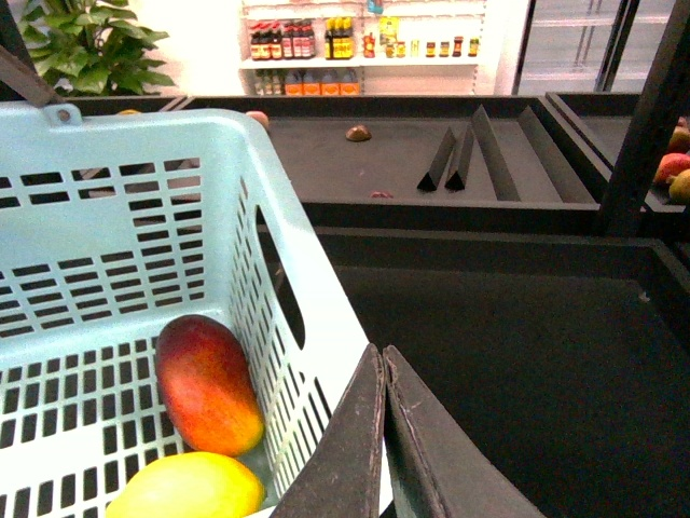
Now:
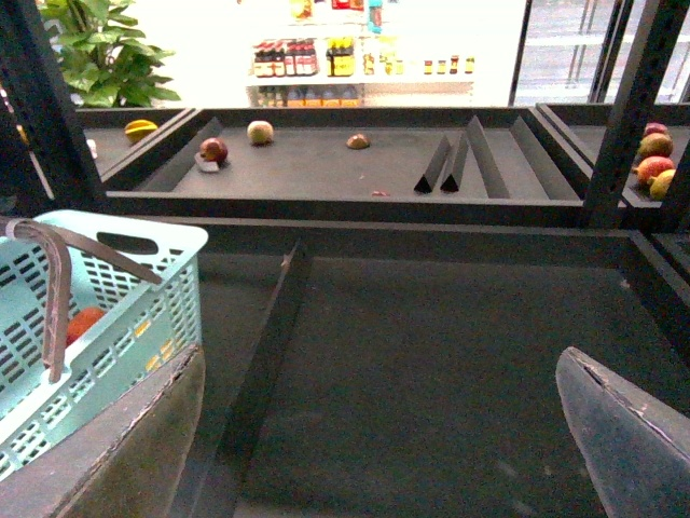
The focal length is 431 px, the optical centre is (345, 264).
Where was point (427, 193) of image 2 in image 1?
[431, 192]
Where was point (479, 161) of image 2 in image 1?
[485, 156]
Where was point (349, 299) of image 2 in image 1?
hidden
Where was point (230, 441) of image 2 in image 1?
hidden
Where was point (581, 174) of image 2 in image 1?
[596, 173]
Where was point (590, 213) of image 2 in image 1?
[607, 218]
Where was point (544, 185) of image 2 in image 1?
[556, 183]
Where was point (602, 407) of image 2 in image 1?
on the gripper
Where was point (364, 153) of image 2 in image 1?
[364, 147]
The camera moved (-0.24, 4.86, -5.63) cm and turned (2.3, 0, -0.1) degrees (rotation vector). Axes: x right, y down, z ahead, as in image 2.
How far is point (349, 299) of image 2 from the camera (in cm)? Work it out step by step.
Match in image 1: hidden, so can't triangulate
Estimated depth ≈ 74.8 cm
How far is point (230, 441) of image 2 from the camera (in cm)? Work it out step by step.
Match in image 1: hidden, so can't triangulate
Estimated depth ≈ 47.4 cm
